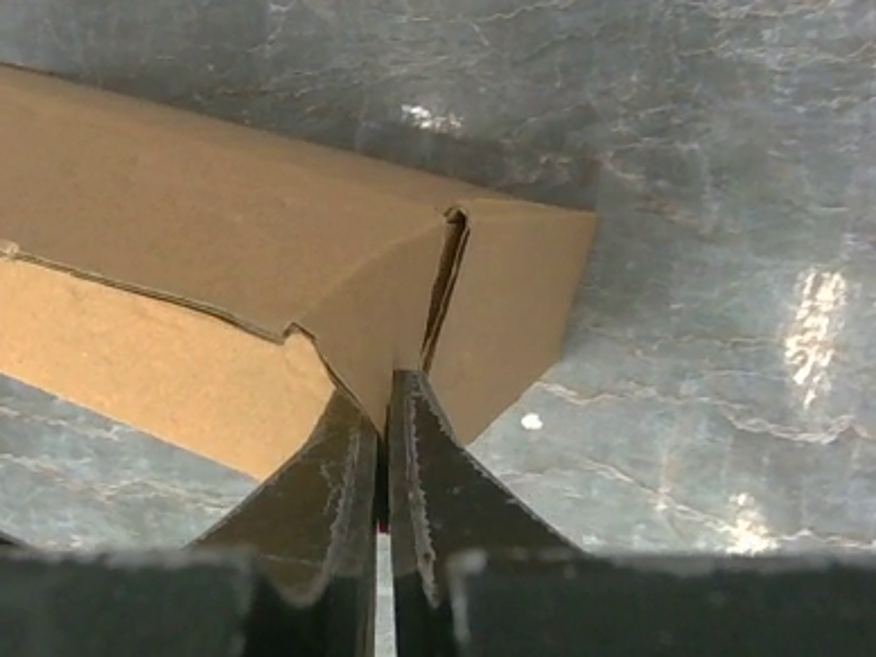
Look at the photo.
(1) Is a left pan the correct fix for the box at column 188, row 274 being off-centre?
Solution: Yes.
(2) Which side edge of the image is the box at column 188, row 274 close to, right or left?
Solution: Left.
